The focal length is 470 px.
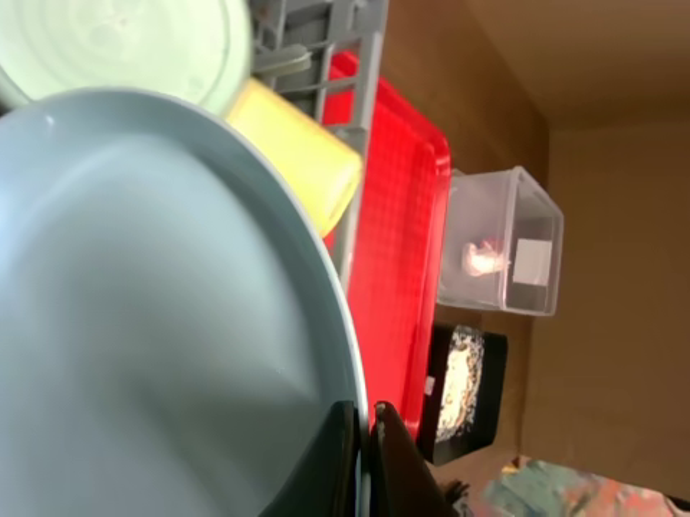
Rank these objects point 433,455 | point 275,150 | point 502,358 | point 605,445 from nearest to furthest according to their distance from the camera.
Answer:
1. point 275,150
2. point 433,455
3. point 502,358
4. point 605,445

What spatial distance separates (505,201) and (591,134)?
2.155 ft

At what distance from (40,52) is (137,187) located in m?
0.10

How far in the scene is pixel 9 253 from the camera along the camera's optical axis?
0.11 meters

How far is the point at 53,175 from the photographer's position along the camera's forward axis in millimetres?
110

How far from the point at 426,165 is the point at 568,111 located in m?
0.59

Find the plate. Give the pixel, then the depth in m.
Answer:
(108, 316), 0.110 m

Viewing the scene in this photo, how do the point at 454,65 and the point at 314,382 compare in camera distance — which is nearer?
the point at 314,382

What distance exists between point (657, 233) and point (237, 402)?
110.7cm

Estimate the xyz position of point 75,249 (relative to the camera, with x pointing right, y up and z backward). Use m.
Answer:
(-0.063, 0.002, -0.111)

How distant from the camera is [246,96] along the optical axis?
245 mm

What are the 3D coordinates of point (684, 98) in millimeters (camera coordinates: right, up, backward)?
(649, 306, -852)

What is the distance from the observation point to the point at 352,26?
317mm

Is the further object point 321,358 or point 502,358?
point 502,358

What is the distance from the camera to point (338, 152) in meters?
0.25

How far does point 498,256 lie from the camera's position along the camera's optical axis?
56.0 centimetres

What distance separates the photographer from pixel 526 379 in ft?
3.58

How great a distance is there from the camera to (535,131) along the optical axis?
98.8 centimetres
